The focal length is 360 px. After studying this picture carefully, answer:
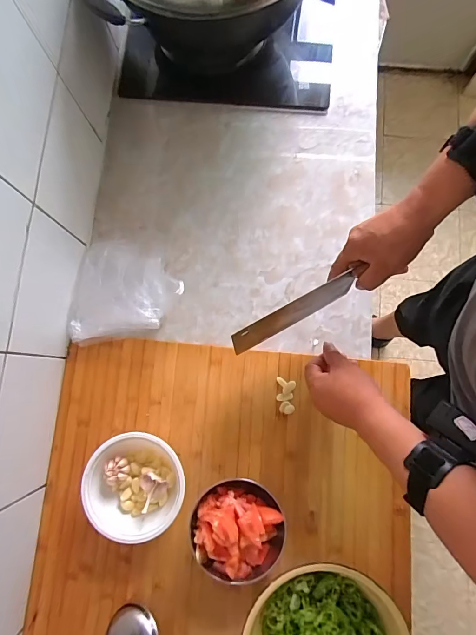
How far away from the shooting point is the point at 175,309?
0.608 meters

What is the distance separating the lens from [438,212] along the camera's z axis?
393mm

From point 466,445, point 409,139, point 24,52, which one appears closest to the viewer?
point 466,445

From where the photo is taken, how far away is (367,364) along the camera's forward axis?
58.2cm

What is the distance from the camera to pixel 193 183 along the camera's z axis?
66.9 centimetres

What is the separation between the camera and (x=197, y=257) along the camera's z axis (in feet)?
2.100

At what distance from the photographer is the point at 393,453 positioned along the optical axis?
37.6 cm

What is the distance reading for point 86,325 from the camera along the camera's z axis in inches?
22.87

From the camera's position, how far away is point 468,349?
440 millimetres

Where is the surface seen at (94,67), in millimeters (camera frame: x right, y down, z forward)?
(-275, -478, 678)

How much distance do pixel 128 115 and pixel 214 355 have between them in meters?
0.493

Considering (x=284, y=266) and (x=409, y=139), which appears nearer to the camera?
(x=284, y=266)

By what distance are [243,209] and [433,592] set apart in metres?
1.341

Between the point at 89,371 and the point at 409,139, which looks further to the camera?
the point at 409,139

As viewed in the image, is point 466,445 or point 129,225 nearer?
point 466,445

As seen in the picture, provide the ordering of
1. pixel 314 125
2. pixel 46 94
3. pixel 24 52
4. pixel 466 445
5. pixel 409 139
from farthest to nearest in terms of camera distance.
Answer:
pixel 409 139, pixel 314 125, pixel 46 94, pixel 24 52, pixel 466 445

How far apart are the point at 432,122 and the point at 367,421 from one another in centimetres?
168.3

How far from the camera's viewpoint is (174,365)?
582mm

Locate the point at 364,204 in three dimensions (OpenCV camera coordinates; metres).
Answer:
(0.232, -0.206, 0.650)

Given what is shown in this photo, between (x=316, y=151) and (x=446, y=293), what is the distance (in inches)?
14.44

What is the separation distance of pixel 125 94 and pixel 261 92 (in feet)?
1.409

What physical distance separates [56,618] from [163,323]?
1.542 ft

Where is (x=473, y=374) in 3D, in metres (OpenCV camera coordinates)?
(0.287, 0.069, 0.433)
